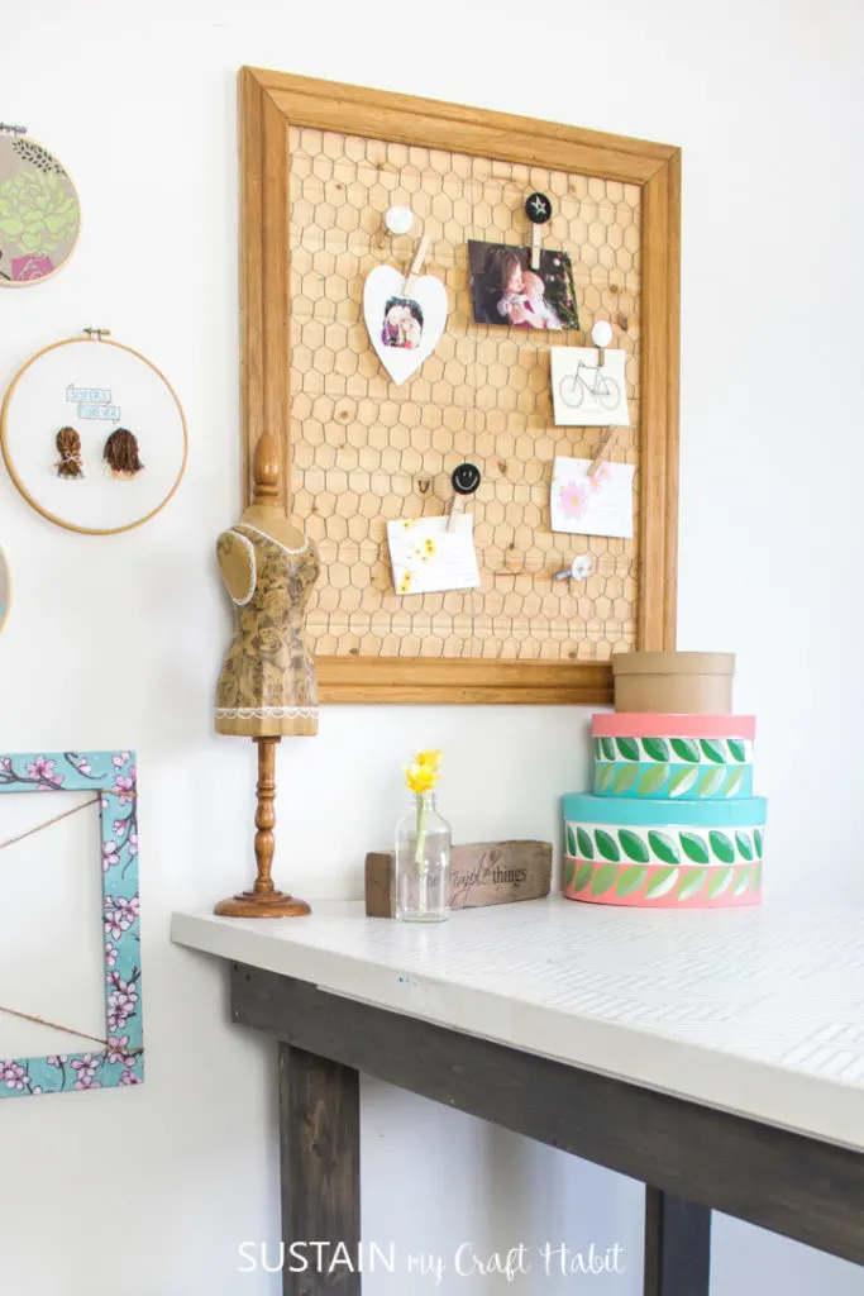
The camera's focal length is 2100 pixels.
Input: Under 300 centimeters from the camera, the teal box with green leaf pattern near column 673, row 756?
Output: Yes
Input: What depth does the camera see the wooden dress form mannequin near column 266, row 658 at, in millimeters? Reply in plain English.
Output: Measured from the camera, the wooden dress form mannequin near column 266, row 658 is 2284 millimeters away.
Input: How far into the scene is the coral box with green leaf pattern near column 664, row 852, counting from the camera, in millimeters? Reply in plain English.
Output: The camera sees the coral box with green leaf pattern near column 664, row 852 at a depth of 2425 millimeters.
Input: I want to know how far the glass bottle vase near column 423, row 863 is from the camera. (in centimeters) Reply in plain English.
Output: The glass bottle vase near column 423, row 863 has a depth from the camera of 230.0 centimeters.
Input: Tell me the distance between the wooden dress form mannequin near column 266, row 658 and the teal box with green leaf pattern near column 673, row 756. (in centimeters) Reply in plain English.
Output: Measured in 3D, the distance from the wooden dress form mannequin near column 266, row 658 to the teal box with green leaf pattern near column 673, row 756 is 50.8 centimeters.
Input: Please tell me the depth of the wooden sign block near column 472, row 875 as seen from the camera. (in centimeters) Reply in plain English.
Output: In camera coordinates, the wooden sign block near column 472, row 875 has a depth of 239.5 centimeters.
